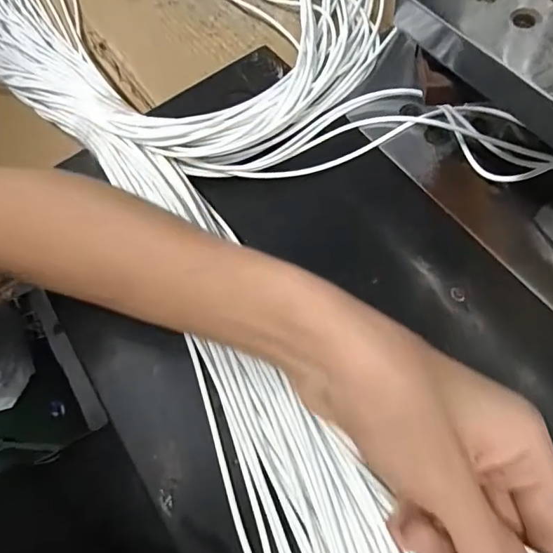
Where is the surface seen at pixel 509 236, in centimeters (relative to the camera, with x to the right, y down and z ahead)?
(15.6, -2.7, 31.5)

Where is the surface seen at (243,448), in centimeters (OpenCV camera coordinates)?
(-1.8, 10.0, 28.1)

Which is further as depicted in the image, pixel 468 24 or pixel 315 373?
pixel 468 24

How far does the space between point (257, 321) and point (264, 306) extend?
0.010 metres

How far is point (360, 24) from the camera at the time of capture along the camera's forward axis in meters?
0.414

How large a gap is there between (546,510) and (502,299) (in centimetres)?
14.0

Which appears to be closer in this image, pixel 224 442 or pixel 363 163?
pixel 224 442

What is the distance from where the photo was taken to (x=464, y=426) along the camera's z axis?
18.0 centimetres

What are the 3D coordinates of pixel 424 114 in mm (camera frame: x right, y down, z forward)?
(113, -123, 359)

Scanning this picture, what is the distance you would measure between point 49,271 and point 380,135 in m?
0.250

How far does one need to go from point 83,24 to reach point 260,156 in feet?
1.034

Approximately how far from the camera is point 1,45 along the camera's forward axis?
47.9 centimetres

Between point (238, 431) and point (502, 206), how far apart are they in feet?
0.751

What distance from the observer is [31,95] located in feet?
1.393

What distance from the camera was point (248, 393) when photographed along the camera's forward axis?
0.282 m

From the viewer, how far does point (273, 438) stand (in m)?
0.275

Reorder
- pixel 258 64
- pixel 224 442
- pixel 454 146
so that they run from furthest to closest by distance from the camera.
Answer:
1. pixel 258 64
2. pixel 454 146
3. pixel 224 442

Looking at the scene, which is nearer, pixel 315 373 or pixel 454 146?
pixel 315 373

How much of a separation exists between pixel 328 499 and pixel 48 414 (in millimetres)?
1179

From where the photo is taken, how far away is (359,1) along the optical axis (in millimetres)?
416

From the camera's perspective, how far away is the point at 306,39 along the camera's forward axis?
0.397m

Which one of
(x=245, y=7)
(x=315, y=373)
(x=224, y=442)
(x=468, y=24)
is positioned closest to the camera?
(x=315, y=373)

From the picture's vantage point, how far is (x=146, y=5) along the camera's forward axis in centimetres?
53.5
